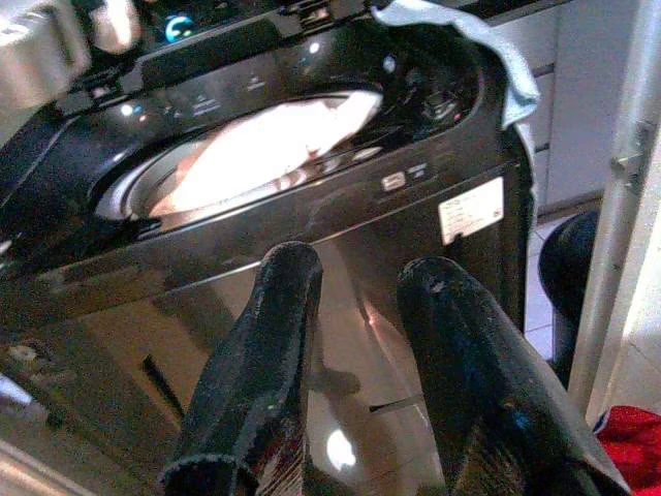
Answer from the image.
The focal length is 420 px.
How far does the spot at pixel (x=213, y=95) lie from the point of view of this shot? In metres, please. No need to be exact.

0.66 m, roughly.

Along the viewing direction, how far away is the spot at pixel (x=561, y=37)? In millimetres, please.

Roughly 804 mm.

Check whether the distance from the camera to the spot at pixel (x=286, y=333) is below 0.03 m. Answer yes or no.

no

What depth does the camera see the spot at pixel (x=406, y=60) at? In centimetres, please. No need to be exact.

Close to 49 cm.

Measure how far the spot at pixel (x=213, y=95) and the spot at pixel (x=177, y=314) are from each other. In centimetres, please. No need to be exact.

42 cm or so.

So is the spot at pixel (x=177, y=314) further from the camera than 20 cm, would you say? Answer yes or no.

yes

